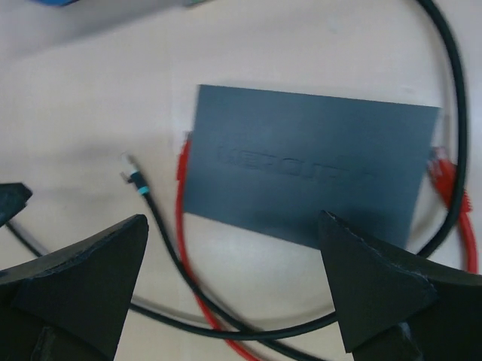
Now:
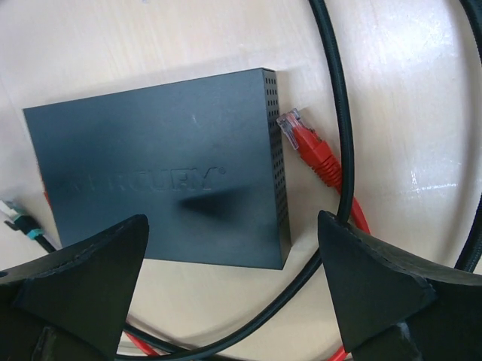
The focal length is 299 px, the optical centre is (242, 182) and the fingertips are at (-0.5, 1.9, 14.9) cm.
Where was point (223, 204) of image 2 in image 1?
[364, 205]
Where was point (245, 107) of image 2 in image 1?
[414, 133]
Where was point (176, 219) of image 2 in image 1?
[314, 207]
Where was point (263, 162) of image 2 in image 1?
[414, 179]
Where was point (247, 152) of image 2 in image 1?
[402, 168]
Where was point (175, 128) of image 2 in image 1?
[342, 134]
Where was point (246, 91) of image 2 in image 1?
[419, 121]
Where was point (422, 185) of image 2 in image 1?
out of view
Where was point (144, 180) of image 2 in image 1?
[295, 169]
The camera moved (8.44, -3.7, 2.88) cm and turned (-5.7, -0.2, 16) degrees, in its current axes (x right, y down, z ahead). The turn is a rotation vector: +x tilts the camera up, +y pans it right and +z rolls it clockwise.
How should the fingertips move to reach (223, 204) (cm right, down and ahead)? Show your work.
Same point in image 1: (364, 205)
Lens distortion: small
Without the rotation = (364, 205) rotated by (5.7, 0.2, -16) degrees = (363, 141)
Parallax in x = 363 - 223 = 140 px
Pixels from centre = 363 - 242 = 121 px
Depth = (focal length * move right - pixels from centre * move ahead) / parallax = (299 * 8.44 - 121 * 2.88) / 140 = (2523.56 - 348.48) / 140 = 2175.08 / 140 = 15.5 cm
Right of the camera = (x - centre x) * depth / focal length = (223 - 242) * 15.5 / 299 = -1.0 cm
Down from the camera = (y - centre y) * depth / focal length = (204 - 182) * 15.5 / 299 = 1.1 cm
Offset = (right, down, depth) - fingertips = (-1.0, 1.1, 15.5) - (-0.5, 1.9, 14.9) = (-0.5, -0.8, 0.6) cm
Between the fingers? maybe
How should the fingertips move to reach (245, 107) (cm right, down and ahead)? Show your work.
Same point in image 1: (414, 133)
Lens distortion: small
Without the rotation = (414, 133) rotated by (5.7, 0.2, -16) degrees = (395, 54)
Parallax in x = 395 - 245 = 150 px
Pixels from centre = 395 - 242 = 153 px
Depth = (focal length * move right - pixels from centre * move ahead) / parallax = (299 * 8.44 - 153 * 2.88) / 150 = (2523.56 - 440.64) / 150 = 2082.92 / 150 = 13.9 cm
Right of the camera = (x - centre x) * depth / focal length = (245 - 242) * 13.9 / 299 = 0.1 cm
Down from the camera = (y - centre y) * depth / focal length = (107 - 182) * 13.9 / 299 = -3.5 cm
Offset = (right, down, depth) - fingertips = (0.1, -3.5, 13.9) - (-0.5, 1.9, 14.9) = (0.6, -5.4, -1.0) cm
Between the fingers? no
